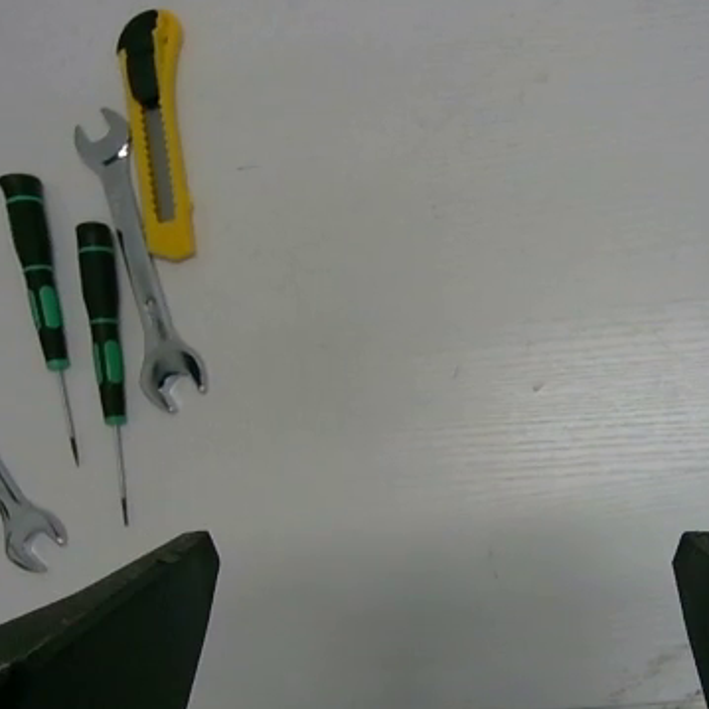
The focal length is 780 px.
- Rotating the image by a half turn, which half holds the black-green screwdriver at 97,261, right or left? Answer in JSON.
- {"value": "right"}
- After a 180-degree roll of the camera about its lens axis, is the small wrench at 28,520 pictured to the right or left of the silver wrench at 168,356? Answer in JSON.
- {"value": "right"}
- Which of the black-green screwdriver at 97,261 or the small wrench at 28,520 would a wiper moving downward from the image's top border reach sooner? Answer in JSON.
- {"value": "the black-green screwdriver"}
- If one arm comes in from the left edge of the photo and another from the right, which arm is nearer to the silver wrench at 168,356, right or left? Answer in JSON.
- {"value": "left"}
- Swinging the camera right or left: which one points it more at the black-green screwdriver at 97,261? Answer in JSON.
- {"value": "left"}
